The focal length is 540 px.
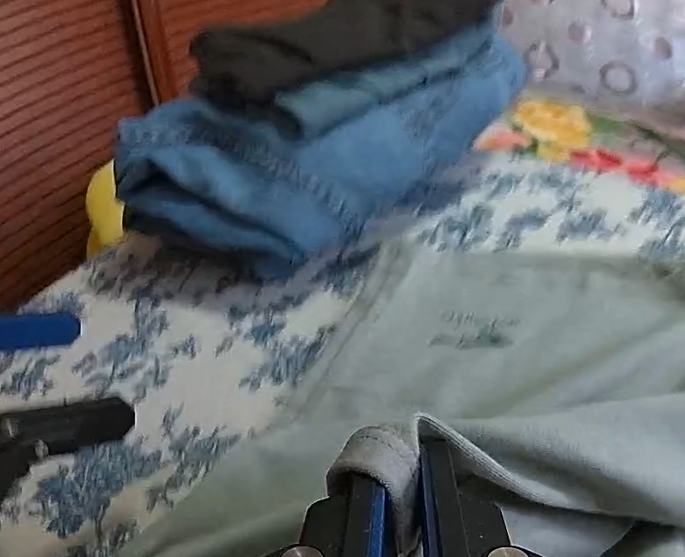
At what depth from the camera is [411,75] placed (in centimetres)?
31.2

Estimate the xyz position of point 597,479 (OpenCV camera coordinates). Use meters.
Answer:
(0.082, 0.065, 0.153)

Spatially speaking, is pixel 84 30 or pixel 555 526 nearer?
pixel 555 526

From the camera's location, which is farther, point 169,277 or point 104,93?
point 104,93

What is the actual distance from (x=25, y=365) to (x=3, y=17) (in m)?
0.632

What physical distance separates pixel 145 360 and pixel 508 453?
0.202 m

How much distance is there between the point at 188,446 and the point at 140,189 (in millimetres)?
149

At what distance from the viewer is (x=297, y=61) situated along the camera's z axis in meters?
0.283

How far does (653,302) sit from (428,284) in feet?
0.397

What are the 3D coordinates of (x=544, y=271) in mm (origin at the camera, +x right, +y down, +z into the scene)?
(111, -5, 286)

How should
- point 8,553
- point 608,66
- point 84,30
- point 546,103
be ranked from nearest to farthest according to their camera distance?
point 8,553 → point 84,30 → point 546,103 → point 608,66

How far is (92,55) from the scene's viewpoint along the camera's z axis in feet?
2.492

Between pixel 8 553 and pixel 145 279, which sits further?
pixel 145 279

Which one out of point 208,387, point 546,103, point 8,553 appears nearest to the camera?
point 8,553

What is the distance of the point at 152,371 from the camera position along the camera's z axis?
0.273 metres

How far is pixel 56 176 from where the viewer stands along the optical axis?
77.0 cm

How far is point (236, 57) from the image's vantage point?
0.279 m

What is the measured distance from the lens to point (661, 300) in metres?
0.245

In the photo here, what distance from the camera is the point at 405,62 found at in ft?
1.027

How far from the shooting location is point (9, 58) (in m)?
0.650

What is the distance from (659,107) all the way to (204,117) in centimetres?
196.0

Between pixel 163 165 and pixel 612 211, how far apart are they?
285mm

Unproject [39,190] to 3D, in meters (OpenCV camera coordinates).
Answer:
(-0.481, -0.145, 0.752)
